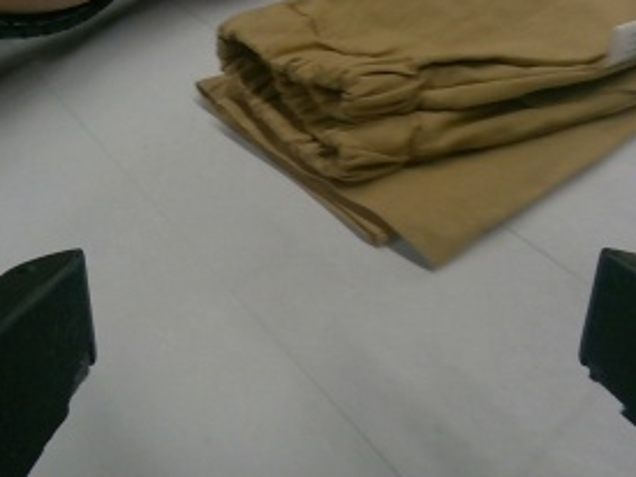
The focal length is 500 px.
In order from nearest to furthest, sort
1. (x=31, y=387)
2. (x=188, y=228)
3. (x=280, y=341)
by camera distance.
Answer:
(x=31, y=387)
(x=280, y=341)
(x=188, y=228)

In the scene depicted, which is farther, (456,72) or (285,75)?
(285,75)

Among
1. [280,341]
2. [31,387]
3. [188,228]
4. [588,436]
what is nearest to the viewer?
[31,387]

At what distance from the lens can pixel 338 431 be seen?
164 millimetres

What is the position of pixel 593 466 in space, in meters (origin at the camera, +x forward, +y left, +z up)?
(0.152, -0.080, -0.067)

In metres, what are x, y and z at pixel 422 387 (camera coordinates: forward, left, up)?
(0.168, -0.034, -0.049)

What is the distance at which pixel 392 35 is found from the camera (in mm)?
227

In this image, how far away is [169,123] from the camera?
248 mm

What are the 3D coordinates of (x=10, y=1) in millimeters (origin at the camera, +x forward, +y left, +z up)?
(233, 149, 115)

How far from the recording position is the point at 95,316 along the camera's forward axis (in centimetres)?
19.7

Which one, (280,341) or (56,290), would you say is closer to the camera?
(56,290)

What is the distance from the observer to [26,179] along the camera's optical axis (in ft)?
0.789

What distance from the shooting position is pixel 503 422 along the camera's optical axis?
0.160 meters

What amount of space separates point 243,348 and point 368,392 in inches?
1.85

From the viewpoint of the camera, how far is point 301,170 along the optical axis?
0.698 feet

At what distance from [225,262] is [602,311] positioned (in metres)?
0.142

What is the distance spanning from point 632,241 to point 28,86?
1.010 feet

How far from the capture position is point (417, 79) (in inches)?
7.65

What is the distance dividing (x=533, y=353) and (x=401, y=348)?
43 mm

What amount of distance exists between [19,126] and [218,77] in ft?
0.377

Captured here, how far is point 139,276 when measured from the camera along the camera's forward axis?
0.203m

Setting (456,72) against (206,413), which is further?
(456,72)

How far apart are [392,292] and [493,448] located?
60mm
